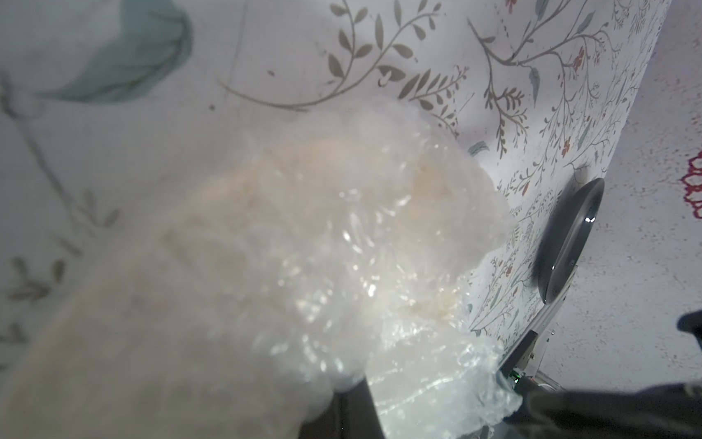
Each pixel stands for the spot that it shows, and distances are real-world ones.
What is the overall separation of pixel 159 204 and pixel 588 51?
0.983 feet

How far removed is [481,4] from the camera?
4.57 inches

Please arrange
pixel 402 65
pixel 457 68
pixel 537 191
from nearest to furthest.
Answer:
pixel 402 65, pixel 457 68, pixel 537 191

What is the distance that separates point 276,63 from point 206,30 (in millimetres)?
18

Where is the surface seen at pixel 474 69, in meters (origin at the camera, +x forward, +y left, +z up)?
(0.129, -0.059, 0.067)

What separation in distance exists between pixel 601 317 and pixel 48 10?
762mm

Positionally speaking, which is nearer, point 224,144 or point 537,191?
point 224,144

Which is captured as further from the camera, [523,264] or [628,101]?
[628,101]

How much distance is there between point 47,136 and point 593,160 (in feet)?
1.502

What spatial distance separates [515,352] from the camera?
404mm

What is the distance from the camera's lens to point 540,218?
278 mm

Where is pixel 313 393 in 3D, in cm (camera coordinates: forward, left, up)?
(7.2, 0.9, -4.1)

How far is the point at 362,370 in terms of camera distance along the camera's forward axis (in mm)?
84

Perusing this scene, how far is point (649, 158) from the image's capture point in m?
0.427

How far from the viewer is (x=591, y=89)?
0.249m

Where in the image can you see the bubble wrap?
[419, 390]

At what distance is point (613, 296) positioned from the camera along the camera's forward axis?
0.519m

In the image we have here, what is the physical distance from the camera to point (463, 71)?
4.90 inches
